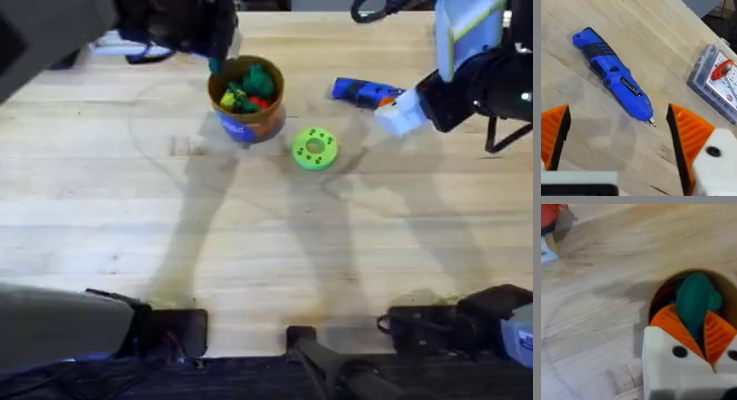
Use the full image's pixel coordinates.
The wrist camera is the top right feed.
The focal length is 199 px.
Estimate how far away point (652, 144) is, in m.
0.410
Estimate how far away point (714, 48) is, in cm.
47.3
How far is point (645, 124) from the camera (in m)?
0.409
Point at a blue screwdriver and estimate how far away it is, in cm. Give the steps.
Location: (613, 73)
Edges: (579, 32), (653, 122)
Span in pixels = sqrt((653 - 579)^2 + (122 - 32)^2) = 117 px
Real span ≈ 22.1 cm
Depth = focal length * real span / span in pixels = 199 * 22.1 / 117 = 37.6 cm
